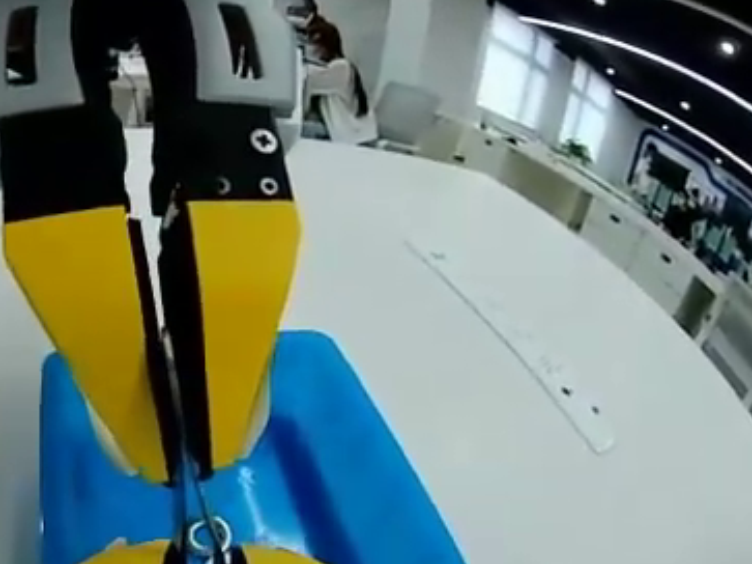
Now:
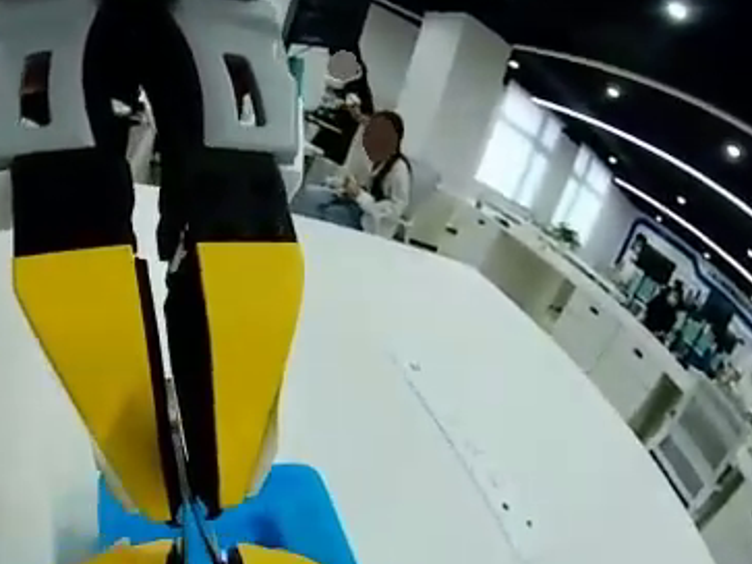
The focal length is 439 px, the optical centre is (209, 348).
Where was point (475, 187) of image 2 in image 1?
[476, 110]
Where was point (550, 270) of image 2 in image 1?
[566, 183]
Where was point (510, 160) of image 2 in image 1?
[508, 81]
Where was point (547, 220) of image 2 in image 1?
[555, 138]
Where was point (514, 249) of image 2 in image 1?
[527, 167]
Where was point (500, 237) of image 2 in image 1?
[510, 156]
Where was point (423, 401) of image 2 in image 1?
[454, 288]
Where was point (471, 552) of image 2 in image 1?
[538, 443]
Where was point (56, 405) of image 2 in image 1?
[32, 325]
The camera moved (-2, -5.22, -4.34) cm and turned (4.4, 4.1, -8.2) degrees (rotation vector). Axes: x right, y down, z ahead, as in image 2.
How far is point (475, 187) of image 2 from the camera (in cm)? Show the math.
Match in image 1: (476, 110)
Lens distortion: too large to triangulate
Depth by eye ≈ 399.1 cm
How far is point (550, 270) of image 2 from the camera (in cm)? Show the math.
Match in image 1: (566, 183)
Lens distortion: too large to triangulate
Depth by eye ≈ 239.6 cm
